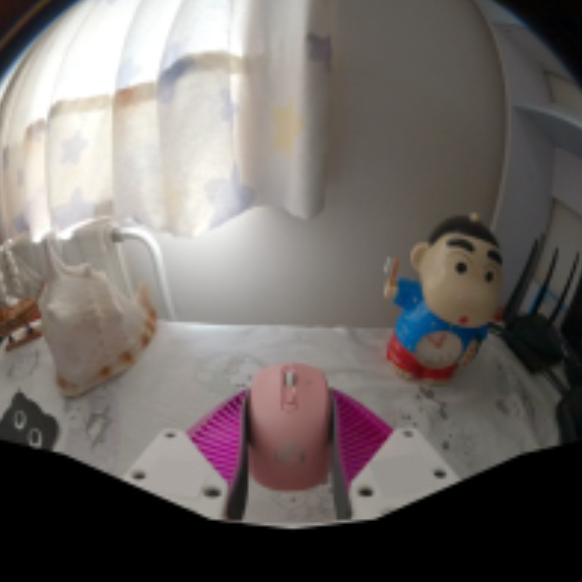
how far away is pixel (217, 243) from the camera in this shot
60.7 cm

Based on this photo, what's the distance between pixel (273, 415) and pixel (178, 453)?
5.0 cm

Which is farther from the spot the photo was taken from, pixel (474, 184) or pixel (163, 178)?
pixel (474, 184)

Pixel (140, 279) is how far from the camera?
63.4 cm

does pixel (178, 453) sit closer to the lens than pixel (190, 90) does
yes

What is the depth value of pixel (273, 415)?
11.2 cm

